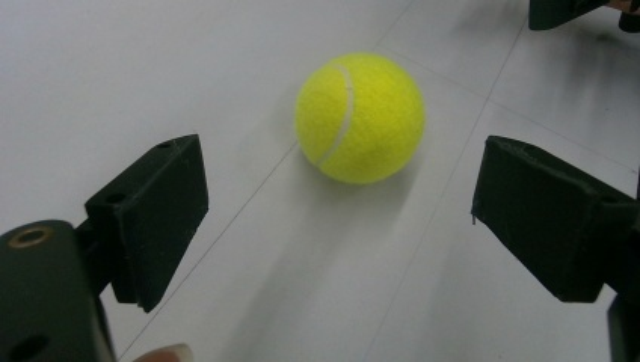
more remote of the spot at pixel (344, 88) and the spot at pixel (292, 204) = The spot at pixel (292, 204)
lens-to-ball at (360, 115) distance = 14.3 centimeters
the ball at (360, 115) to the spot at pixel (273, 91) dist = 9.7 centimeters
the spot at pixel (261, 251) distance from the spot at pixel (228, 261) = 1.7 centimeters
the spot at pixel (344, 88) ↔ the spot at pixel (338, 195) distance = 6.6 centimeters
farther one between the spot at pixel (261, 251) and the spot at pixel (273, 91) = The spot at pixel (273, 91)
